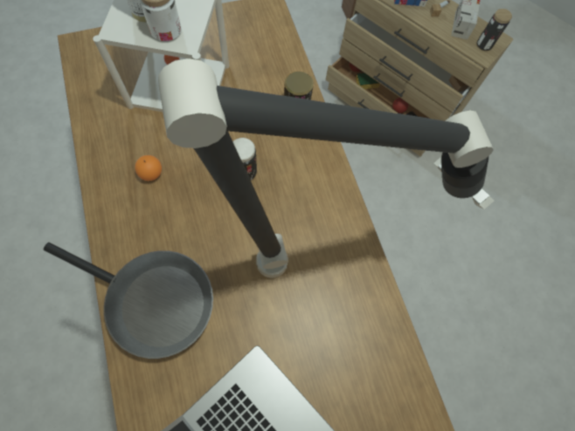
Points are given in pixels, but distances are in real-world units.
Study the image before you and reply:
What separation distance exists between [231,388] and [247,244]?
33.2cm

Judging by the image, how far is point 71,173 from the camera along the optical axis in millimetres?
2014

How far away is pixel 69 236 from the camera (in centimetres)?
189.5

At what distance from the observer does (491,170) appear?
2.121m

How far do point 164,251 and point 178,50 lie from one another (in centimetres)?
45.1

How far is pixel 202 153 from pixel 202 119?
0.255 feet

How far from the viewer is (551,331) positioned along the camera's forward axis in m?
1.832

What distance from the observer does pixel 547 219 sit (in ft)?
6.672

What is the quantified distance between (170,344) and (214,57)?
2.665ft

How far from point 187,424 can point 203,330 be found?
19.3 cm

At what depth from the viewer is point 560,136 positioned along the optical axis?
2.215 metres

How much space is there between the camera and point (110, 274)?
0.945 m

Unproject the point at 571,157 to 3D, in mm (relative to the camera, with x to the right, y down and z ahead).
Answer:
(1436, -293, 2170)

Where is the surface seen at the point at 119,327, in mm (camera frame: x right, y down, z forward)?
(-374, 249, 924)

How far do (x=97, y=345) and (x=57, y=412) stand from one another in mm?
280

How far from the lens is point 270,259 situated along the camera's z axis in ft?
2.930

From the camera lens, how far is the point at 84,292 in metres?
1.804

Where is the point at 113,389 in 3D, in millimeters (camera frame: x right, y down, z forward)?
(-377, 377, 894)
